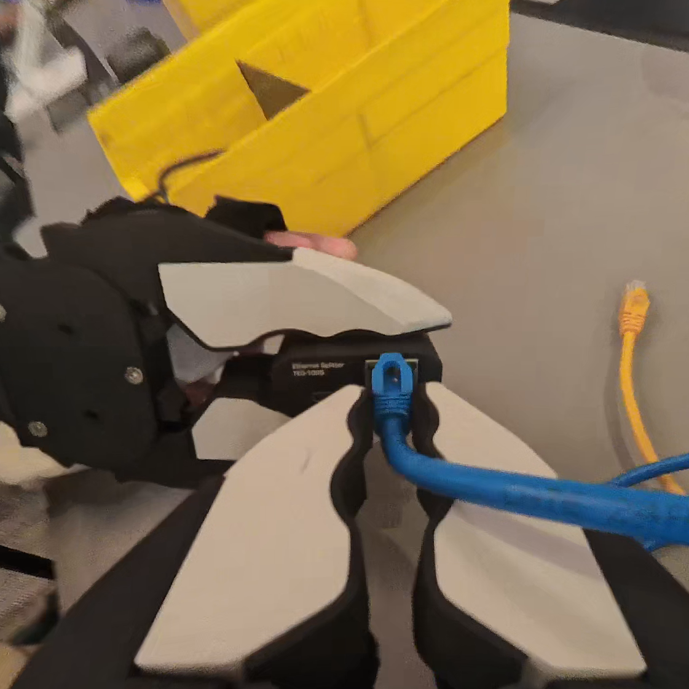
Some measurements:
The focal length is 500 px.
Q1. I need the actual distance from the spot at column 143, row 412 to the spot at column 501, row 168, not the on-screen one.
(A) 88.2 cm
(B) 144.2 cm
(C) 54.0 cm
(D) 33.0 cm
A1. D

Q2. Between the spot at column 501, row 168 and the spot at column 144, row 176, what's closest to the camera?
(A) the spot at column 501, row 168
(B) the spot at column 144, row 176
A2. A

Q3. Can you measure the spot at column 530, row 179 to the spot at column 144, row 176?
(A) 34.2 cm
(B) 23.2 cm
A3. A

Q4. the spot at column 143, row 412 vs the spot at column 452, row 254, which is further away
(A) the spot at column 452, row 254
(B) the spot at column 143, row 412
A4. A

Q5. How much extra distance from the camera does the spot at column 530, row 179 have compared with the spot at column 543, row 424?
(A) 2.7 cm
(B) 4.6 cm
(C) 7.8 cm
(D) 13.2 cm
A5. D

